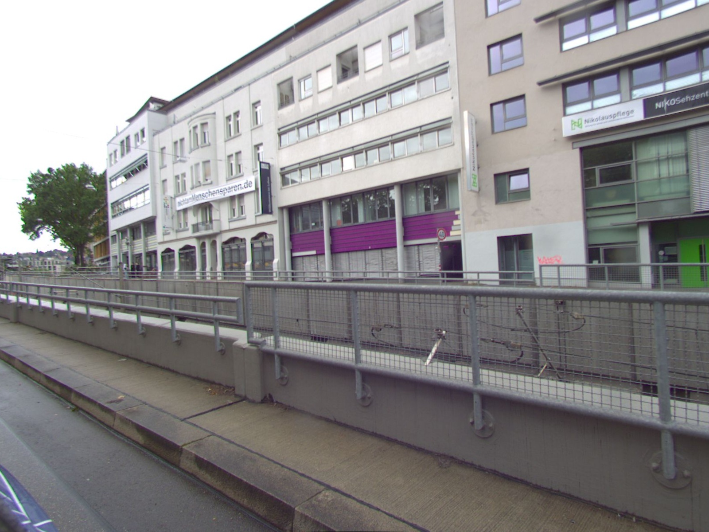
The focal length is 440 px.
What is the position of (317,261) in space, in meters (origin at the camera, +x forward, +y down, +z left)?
(33.25, -0.31, 2.81)

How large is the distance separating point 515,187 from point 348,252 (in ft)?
41.1

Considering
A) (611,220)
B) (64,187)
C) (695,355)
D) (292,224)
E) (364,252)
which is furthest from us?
(64,187)

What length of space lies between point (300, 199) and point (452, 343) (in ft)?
75.8

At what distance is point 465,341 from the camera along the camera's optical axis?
1165 centimetres

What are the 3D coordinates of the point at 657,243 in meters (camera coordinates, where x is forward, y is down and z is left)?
(20.10, -1.01, -13.87)

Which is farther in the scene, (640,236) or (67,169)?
(67,169)

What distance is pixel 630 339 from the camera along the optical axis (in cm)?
916

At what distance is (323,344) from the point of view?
15654mm

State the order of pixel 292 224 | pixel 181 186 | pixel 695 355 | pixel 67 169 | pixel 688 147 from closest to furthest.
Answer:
1. pixel 695 355
2. pixel 688 147
3. pixel 292 224
4. pixel 181 186
5. pixel 67 169

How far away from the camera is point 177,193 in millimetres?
45528

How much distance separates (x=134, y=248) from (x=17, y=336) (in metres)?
51.0

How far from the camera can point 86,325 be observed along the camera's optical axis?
768cm

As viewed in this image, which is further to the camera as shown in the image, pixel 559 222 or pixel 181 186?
pixel 181 186

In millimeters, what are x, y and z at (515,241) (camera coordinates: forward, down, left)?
(27462, -1499, -10046)

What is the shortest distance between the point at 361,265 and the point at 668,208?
17.5 metres

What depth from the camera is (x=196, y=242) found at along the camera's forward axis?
42.4 metres

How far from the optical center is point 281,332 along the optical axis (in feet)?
55.3

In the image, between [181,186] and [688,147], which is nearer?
[688,147]

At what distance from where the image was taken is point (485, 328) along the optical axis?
11.2 meters

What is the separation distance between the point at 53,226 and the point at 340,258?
6489 centimetres

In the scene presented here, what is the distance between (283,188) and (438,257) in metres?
14.1

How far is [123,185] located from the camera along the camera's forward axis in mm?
54260
